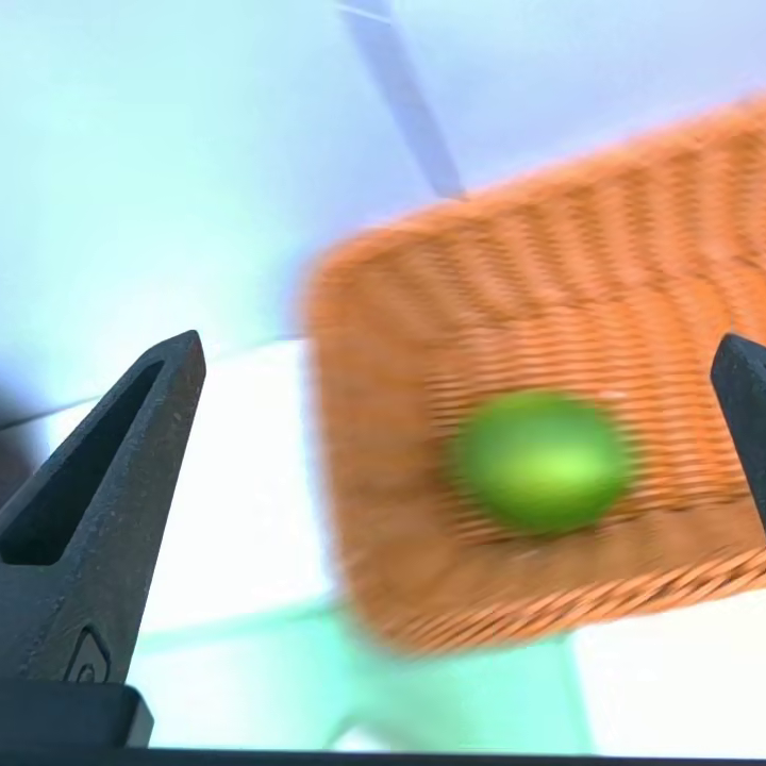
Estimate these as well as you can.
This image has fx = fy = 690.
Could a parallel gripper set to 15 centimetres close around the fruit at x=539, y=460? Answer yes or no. yes
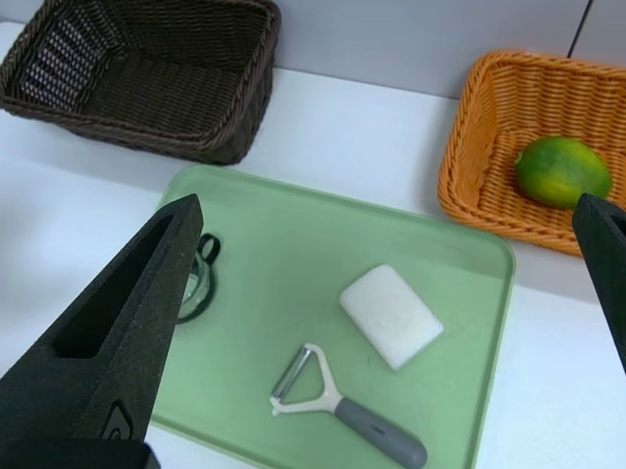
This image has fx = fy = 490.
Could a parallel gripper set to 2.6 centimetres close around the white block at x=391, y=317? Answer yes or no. no
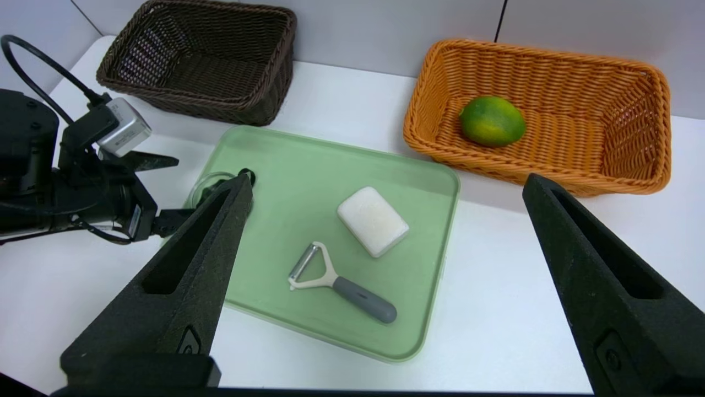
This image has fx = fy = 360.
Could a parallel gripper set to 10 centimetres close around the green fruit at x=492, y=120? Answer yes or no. yes
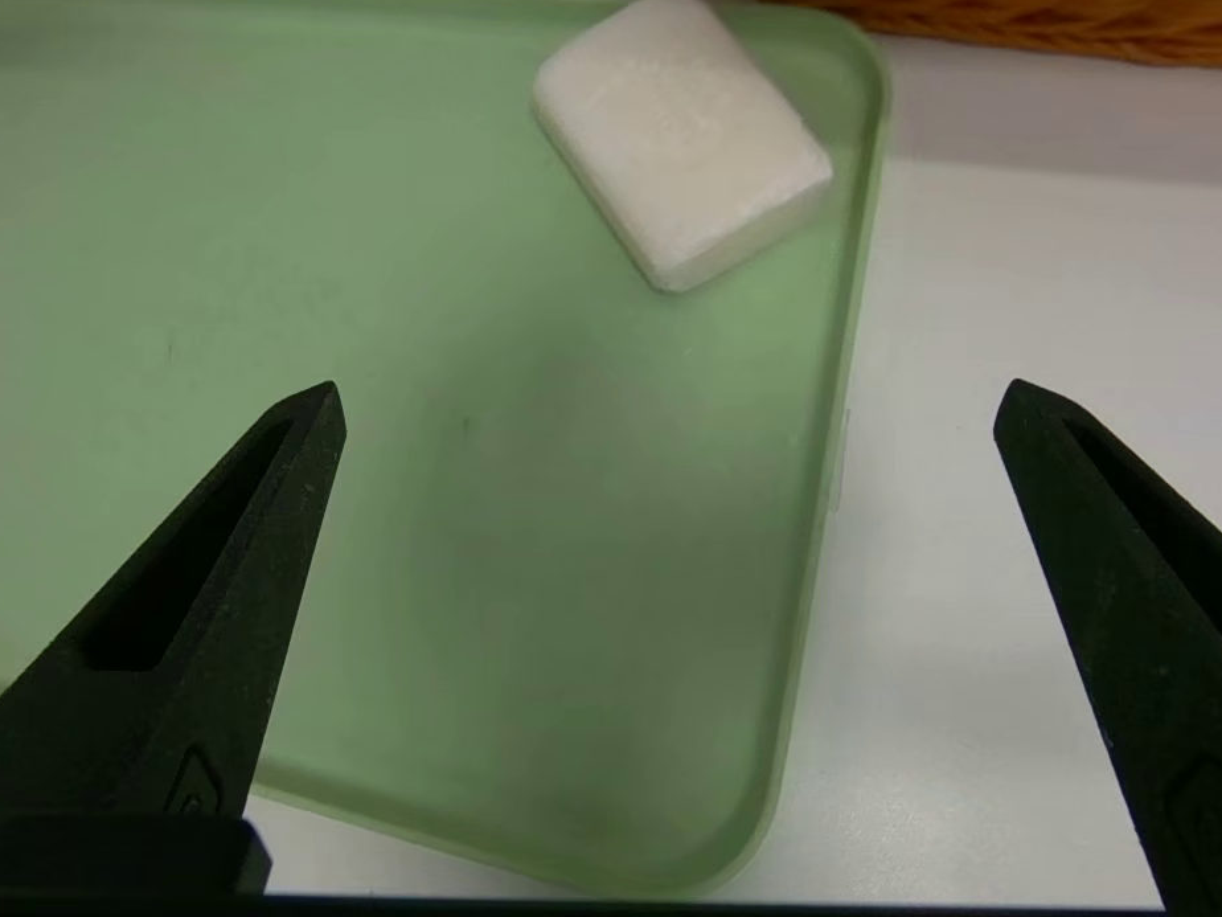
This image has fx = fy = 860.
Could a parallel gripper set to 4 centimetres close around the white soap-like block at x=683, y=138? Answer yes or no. no
